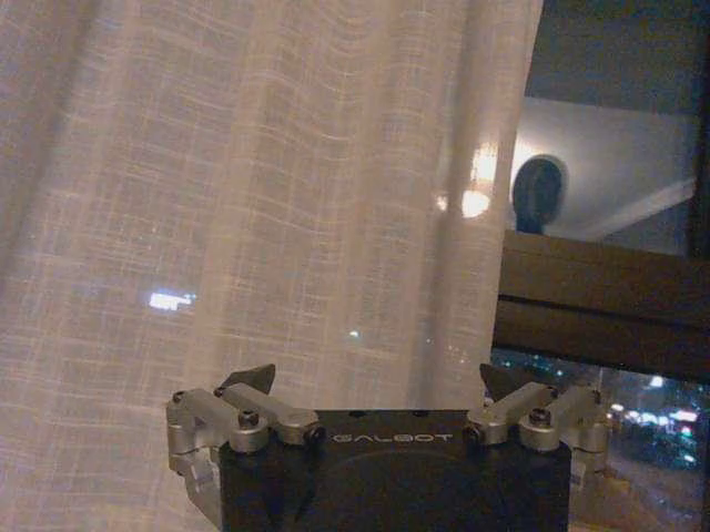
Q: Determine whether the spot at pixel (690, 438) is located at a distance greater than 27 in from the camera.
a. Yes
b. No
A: b
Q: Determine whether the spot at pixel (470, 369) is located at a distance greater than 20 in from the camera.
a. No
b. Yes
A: a
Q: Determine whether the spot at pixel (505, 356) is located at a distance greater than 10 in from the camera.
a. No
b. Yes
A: b
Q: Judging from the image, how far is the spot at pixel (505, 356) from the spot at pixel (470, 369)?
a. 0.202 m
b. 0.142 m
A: b
